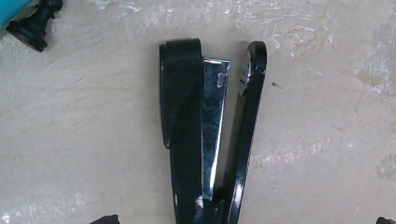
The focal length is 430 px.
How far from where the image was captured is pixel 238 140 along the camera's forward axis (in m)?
0.272

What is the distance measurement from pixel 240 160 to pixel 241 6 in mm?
100

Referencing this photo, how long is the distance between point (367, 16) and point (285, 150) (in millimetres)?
113

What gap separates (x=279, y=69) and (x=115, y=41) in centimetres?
10.8

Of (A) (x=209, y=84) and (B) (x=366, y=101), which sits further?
(B) (x=366, y=101)

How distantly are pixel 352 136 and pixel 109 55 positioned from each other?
0.601ft

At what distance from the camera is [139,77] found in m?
0.284

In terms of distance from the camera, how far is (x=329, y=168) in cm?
32.0

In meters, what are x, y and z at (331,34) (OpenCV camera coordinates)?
(0.095, -0.055, 0.299)

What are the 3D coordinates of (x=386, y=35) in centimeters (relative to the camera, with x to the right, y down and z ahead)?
(13.9, -5.7, 30.6)

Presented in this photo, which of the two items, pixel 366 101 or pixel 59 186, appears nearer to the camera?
pixel 59 186

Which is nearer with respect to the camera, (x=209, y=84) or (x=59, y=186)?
(x=209, y=84)

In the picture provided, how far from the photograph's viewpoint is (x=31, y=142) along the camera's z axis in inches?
11.09

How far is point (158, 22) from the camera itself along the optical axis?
28.0 cm

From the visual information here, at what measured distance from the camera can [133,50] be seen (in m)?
0.281

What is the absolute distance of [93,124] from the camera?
28.5 centimetres

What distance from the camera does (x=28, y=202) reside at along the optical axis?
0.946 feet
